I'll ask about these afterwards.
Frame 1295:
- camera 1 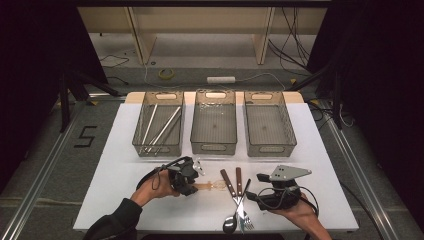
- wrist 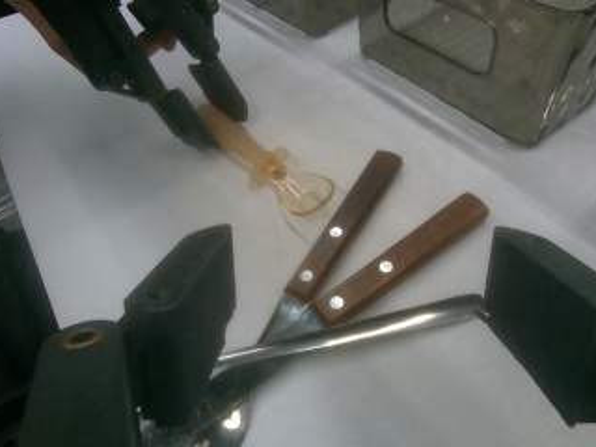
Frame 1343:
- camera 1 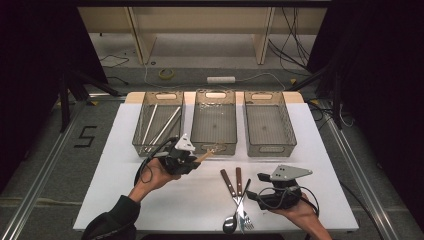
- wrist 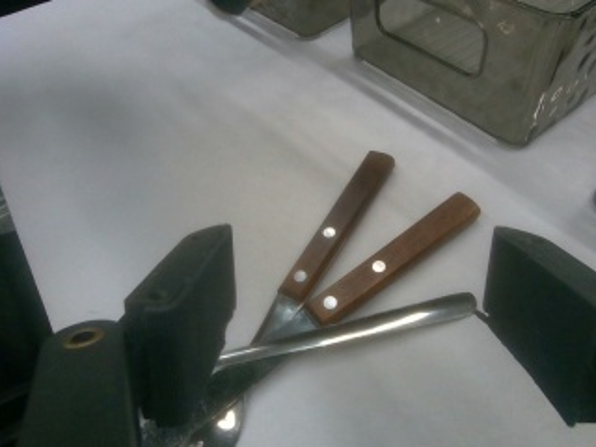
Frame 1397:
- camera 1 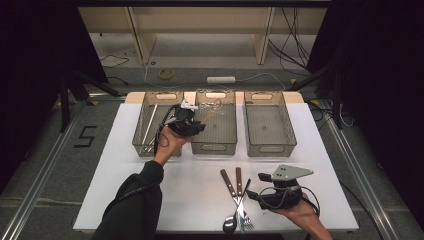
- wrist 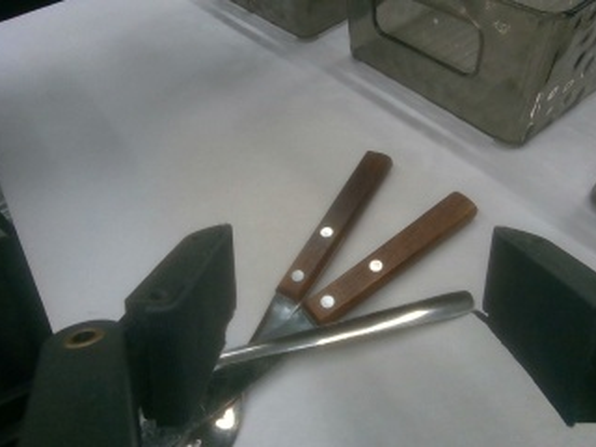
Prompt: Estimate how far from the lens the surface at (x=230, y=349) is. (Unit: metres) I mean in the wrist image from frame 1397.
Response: 0.171 m

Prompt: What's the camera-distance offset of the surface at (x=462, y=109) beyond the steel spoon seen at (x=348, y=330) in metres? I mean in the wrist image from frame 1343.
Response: 0.070 m

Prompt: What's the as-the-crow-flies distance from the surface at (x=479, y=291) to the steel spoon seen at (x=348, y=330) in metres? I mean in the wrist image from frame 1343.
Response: 0.062 m

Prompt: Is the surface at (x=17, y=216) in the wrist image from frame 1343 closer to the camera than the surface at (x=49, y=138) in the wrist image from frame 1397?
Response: Yep

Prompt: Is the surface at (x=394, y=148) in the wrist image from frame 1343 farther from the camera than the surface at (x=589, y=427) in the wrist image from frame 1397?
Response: Yep

